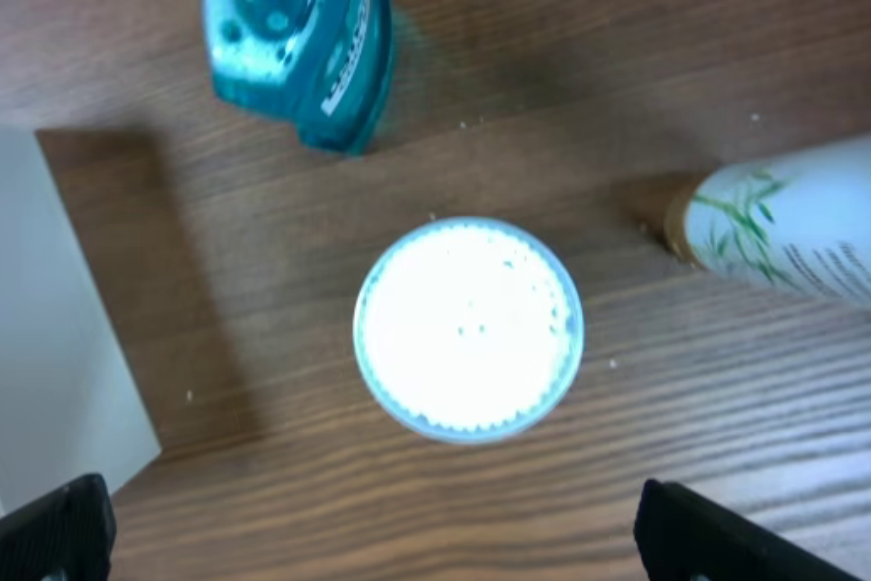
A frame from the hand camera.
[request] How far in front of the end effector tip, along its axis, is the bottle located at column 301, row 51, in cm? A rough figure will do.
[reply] 8 centimeters more.
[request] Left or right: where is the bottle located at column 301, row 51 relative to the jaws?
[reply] It's left for the bottle located at column 301, row 51.
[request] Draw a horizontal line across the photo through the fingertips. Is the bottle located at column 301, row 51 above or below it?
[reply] The bottle located at column 301, row 51 appears above the fingertips in the photo.
